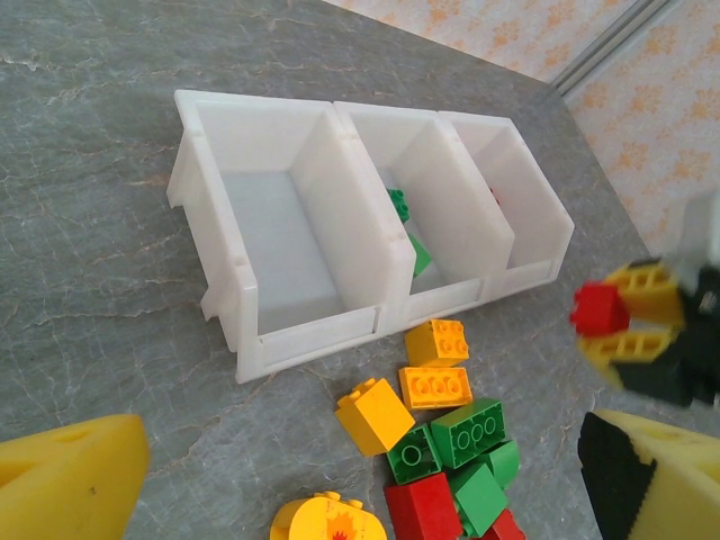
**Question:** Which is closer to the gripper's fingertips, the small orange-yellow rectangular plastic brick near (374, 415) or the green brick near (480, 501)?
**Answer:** small orange-yellow rectangular plastic brick

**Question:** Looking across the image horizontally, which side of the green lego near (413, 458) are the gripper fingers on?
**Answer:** left

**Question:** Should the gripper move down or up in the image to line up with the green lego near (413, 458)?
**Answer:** down

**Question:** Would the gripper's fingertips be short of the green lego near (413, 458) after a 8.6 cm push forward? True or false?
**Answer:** true

